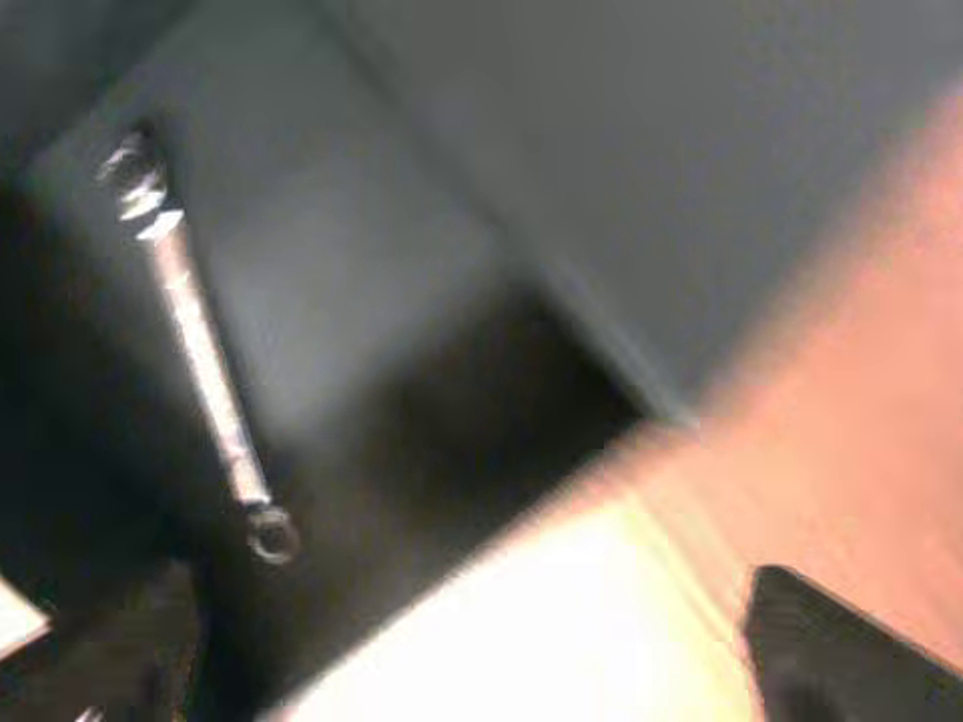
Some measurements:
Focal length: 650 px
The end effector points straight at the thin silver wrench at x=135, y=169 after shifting 12.4 centimetres to the left and 3.6 centimetres up.
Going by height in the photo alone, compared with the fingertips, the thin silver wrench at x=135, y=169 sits higher.
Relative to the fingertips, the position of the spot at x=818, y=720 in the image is lower.
